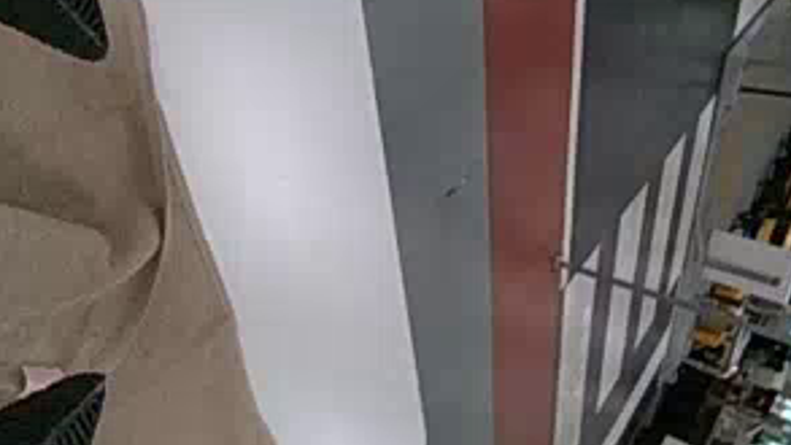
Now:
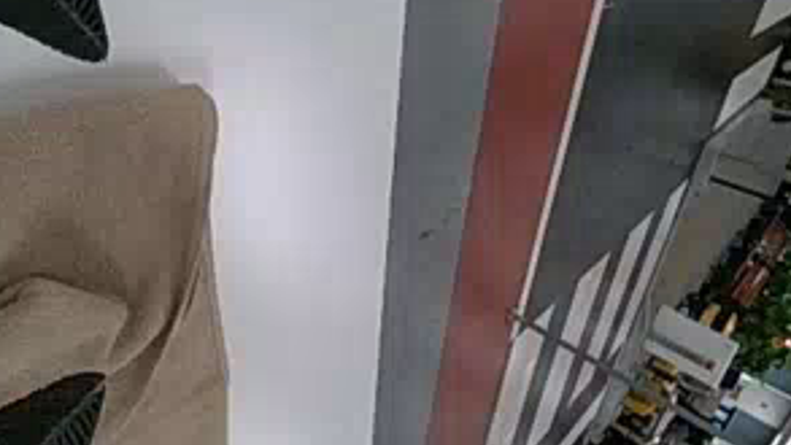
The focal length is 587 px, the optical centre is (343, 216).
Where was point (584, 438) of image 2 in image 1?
[658, 380]
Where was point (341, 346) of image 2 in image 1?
[359, 278]
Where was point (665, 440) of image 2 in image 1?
[743, 368]
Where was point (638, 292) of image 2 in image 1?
[686, 220]
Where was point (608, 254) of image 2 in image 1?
[646, 186]
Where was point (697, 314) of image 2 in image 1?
[753, 232]
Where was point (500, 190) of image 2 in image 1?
[519, 135]
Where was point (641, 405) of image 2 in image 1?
[710, 337]
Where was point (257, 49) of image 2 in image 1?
out of view
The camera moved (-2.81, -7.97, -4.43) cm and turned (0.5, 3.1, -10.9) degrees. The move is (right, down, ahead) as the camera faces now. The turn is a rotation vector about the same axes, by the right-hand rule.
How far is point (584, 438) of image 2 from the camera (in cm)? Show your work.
In image 1: (658, 380)
Lens distortion: small
Corrected for the turn = (658, 380) rotated by (-0.5, -3.1, 10.9) degrees = (583, 434)
Shift in y = 434 - 438 = -4 px, too small to triangulate
Depth ≈ 768.3 cm
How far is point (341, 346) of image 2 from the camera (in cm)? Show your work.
In image 1: (359, 278)
Lens distortion: small
Corrected for the turn = (359, 278) rotated by (-0.5, -3.1, 10.9) degrees = (315, 282)
Shift in y = 282 - 346 = -64 px
Pixels from centre = 282 - 216 = 66 px
Depth = (focal length * move down - pixels from centre * move ahead) / shift = (587 * (-7.97) - 66 * (-4.43)) / (-64) = (-4678.39 - (-292.38)) / (-64) = -4386.01 / (-64) = 68.5 cm
